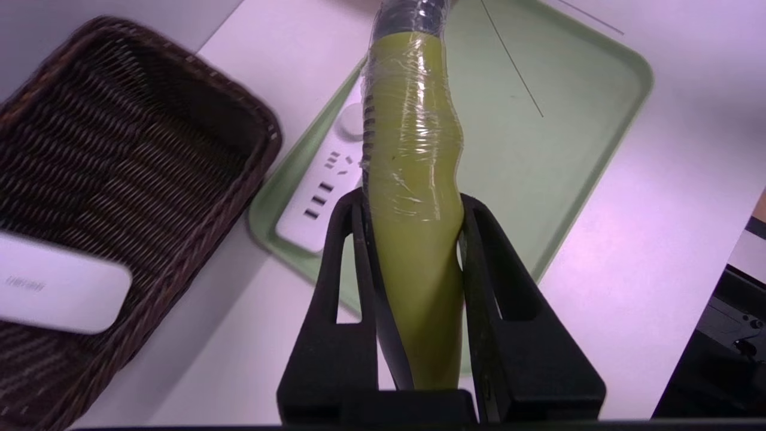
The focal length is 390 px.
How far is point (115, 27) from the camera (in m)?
0.315
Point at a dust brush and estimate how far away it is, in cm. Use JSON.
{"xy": [414, 179], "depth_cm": 10.0}
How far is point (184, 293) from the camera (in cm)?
36.7
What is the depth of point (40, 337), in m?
0.332
